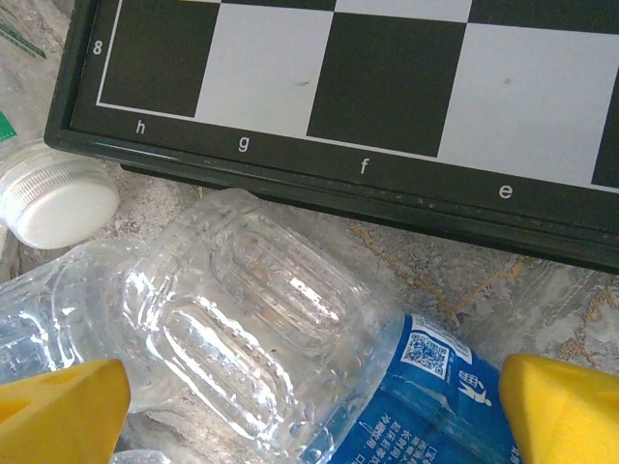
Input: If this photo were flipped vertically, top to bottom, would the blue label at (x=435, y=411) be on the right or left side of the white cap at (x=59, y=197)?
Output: Right
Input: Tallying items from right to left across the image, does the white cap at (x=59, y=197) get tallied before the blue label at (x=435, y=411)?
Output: No
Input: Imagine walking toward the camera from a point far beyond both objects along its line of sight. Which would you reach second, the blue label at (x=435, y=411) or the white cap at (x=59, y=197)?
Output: The blue label
